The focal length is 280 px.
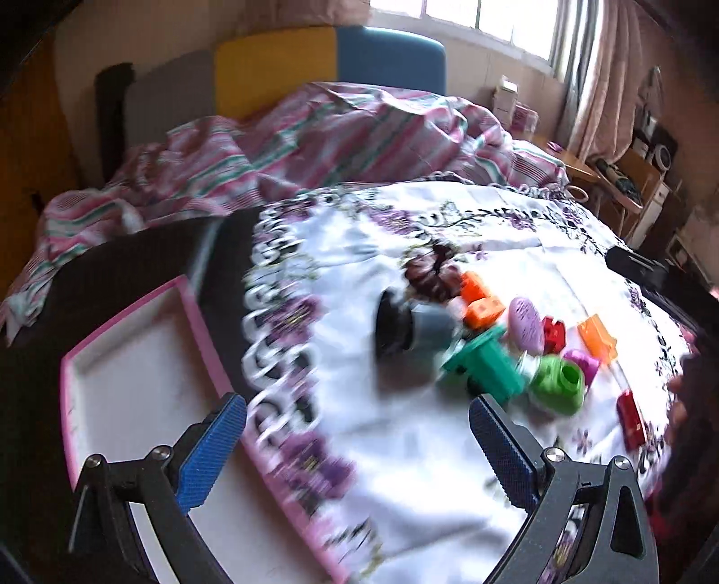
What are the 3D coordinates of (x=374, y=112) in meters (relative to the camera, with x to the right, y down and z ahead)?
(0.037, -0.429, 0.472)

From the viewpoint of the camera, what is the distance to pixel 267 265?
11.68 inches

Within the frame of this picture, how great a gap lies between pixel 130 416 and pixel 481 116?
816 mm

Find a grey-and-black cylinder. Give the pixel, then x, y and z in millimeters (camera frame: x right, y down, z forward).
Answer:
(409, 326), at (41, 9, 212)

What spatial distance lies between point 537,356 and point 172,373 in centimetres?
34.8

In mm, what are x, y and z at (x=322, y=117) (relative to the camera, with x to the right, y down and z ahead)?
(-79, -455, 519)

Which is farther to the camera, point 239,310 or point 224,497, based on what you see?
point 239,310

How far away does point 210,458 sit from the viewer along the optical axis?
7.3 centimetres

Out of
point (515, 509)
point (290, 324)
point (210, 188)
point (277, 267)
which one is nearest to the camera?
point (515, 509)

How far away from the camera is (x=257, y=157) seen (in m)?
0.52

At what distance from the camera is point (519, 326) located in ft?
0.80

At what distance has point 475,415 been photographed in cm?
10.0

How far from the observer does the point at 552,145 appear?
774 mm

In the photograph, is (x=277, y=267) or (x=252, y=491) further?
(x=277, y=267)

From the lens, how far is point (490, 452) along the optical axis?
85 mm

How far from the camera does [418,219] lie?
369 mm

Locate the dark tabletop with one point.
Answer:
[113,270]

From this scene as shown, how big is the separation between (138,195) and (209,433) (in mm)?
707

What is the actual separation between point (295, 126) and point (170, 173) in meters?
0.31
